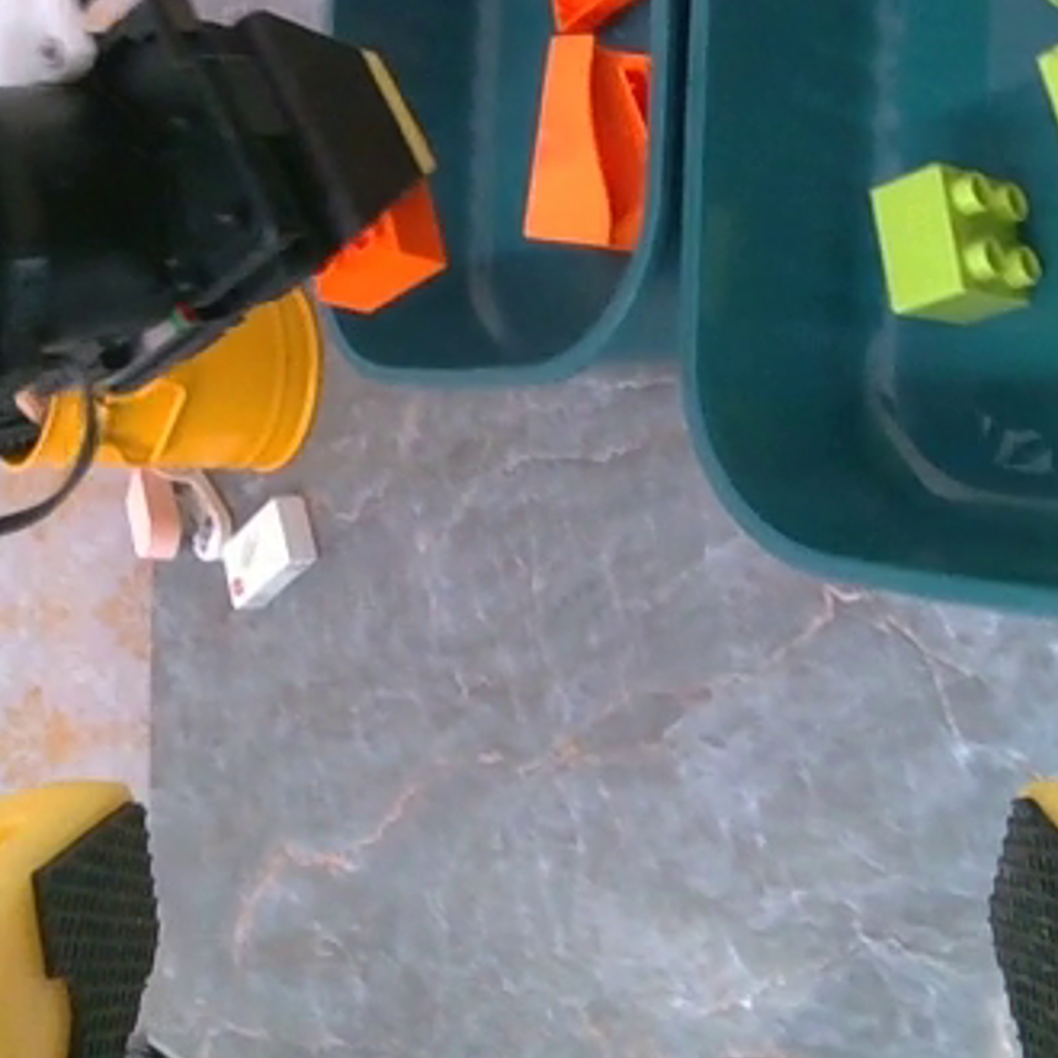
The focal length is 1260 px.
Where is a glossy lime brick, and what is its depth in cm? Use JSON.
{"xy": [957, 264], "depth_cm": 28.5}
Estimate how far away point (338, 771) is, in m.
0.524
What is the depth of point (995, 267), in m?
0.290
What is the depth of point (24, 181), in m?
0.236
